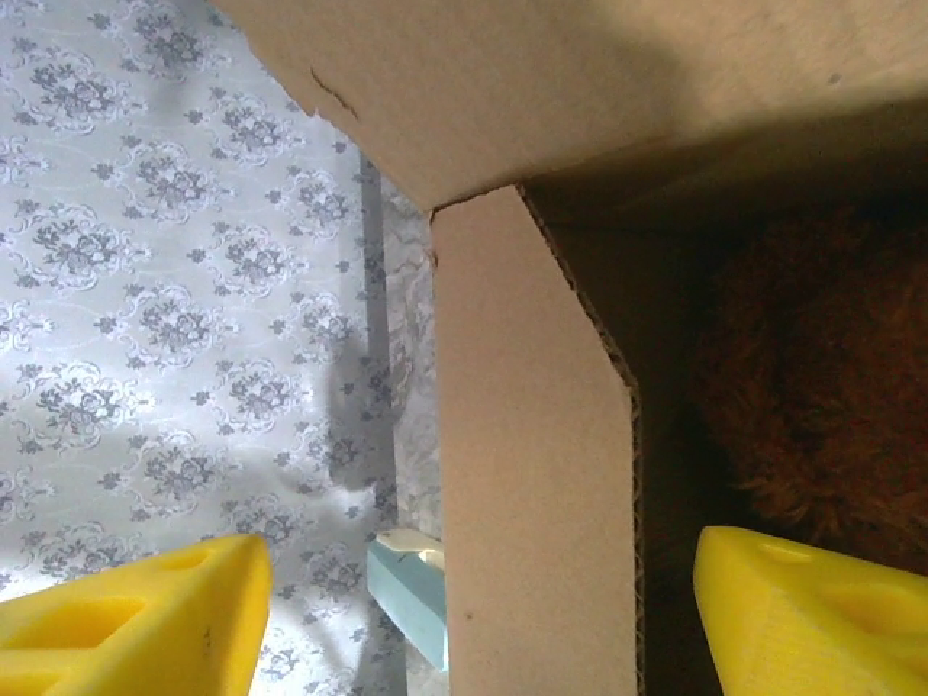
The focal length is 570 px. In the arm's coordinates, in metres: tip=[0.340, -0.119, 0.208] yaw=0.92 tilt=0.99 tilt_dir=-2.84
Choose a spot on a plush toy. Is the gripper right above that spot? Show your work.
Plush toy: pixel (819, 392)
Spot straight below the gripper: (555, 544)
Gap right in the image ≈ 0.017 m
Gap up in the image ≈ 0.027 m
Image right, in the arm's axes = (cos(yaw), sin(yaw)) = (cos(0.92), sin(0.92)) = (0.606, 0.796)
Image up, in the arm's axes = (-sin(yaw), cos(yaw)) = (-0.796, 0.606)
Move = gap right × image right + gap up × image up = 0.017 × (0.606, 0.796) + 0.027 × (-0.796, 0.606) = (-0.011, 0.030) m
New position = tip + move = (0.340, -0.119) + (-0.011, 0.030) = (0.329, -0.089) m
Length of the move = √((-0.011)² + 0.030²) = 0.032 m
Lined up (within 0.02 m)? 0.032 ≥ 0.02, so no
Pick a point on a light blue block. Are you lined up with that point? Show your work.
Light blue block: pixel (406, 595)
Spot straight below the gripper: (555, 544)
Gap right in the image ≈ -0.248 m
Gap up in the image ≈ -0.106 m
Image right, in the arm's axes = (cos(yaw), sin(yaw)) = (cos(0.92), sin(0.92)) = (0.606, 0.796)
Image up, in the arm's axes = (-sin(yaw), cos(yaw)) = (-0.796, 0.606)
Move = gap right × image right + gap up × image up = -0.248 × (0.606, 0.796) + (-0.106) × (-0.796, 0.606) = (-0.066, -0.262) m
New position = tip + move = (0.340, -0.119) + (-0.066, -0.262) = (0.274, -0.381) m
Length of the move = √((-0.066)² + (-0.262)²) = 0.270 m
Lined up (within 0.02 m)? 0.270 ≥ 0.02, so no
